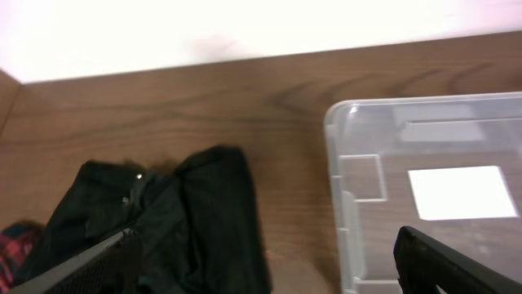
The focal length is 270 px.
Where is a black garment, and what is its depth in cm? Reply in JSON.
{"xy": [188, 208], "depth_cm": 34.7}
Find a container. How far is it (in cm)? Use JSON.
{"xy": [425, 152], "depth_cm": 38.8}
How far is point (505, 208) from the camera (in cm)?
35.3
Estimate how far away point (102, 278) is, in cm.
7.4
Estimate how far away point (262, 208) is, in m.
0.394
